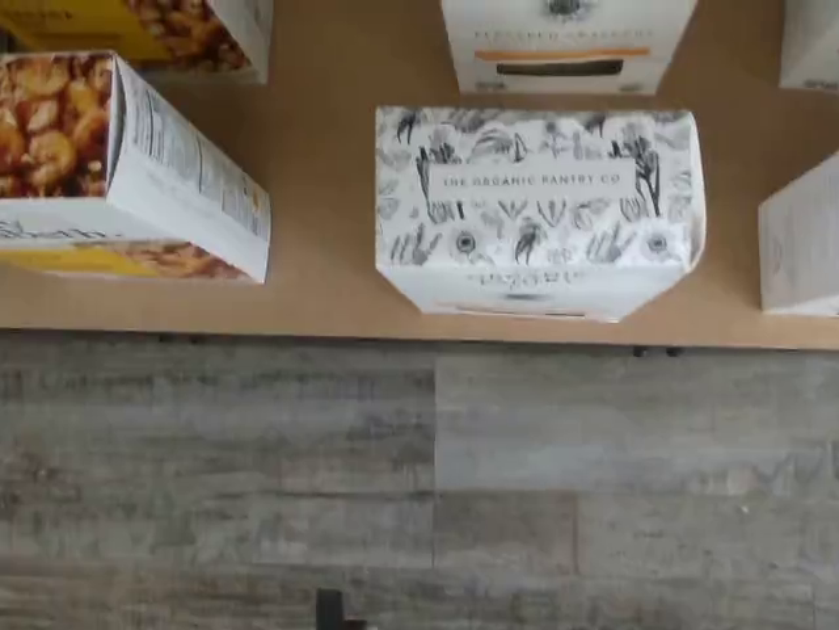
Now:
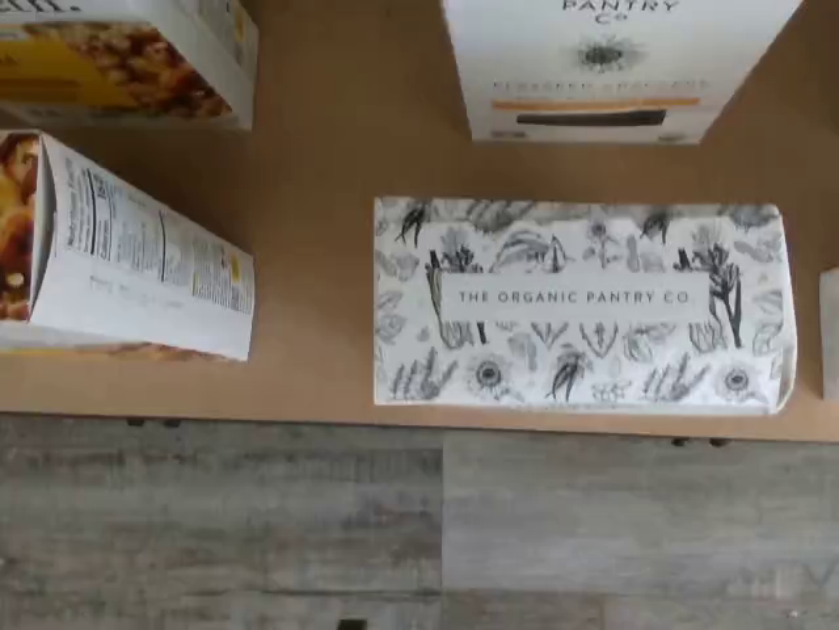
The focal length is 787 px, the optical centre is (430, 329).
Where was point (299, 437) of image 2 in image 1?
[308, 361]
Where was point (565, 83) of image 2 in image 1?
[535, 32]
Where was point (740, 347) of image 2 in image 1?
[659, 216]
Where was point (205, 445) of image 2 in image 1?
[225, 368]
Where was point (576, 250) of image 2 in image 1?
[533, 143]
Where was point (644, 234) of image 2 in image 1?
[586, 130]
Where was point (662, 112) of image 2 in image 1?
[619, 62]
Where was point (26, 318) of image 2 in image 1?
[104, 195]
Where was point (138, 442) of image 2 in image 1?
[165, 367]
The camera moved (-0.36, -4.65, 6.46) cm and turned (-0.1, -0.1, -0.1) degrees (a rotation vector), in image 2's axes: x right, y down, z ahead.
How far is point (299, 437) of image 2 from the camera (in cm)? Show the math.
Same point in image 1: (308, 361)
Lens distortion: small
Without the rotation = (308, 361) rotated by (0.1, 0.1, 0.1) degrees = (309, 359)
Parallax in y = 359 − 437 = -78 px
Pixels from centre = 359 − 329 = 30 px
Depth = (focal length × move down − pixels from centre × move ahead) / parallax = (787 × (-4.65) − 30 × 6.46) / (-78) = (-3659.55 − 193.8) / (-78) = -3853.35 / (-78) = 49.4 cm
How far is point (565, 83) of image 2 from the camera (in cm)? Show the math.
Same point in image 1: (535, 32)
Lens distortion: small
Without the rotation = (535, 32) rotated by (0.1, 0.1, 0.1) degrees = (537, 31)
Parallax in y = 31 − 83 = -52 px
Pixels from centre = 31 − 329 = -298 px
Depth = (focal length × move down − pixels from centre × move ahead) / parallax = (787 × (-4.65) − (-298) × 6.46) / (-52) = (-3659.55 − (-1925.08)) / (-52) = -1734.47 / (-52) = 33.4 cm
